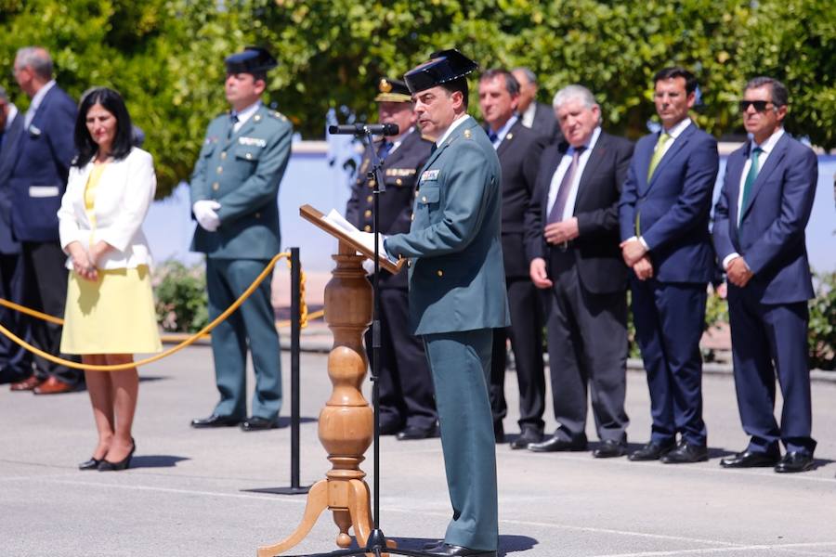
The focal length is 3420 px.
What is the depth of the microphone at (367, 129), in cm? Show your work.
Opposite edges: (328, 129), (398, 129)
Actual span across the view ≈ 28.1 cm
Span in pixels = 398 - 328 = 70 px
Depth = focal length * actual span / span in pixels = 3420 * 28.1 / 70 = 1372.9 cm
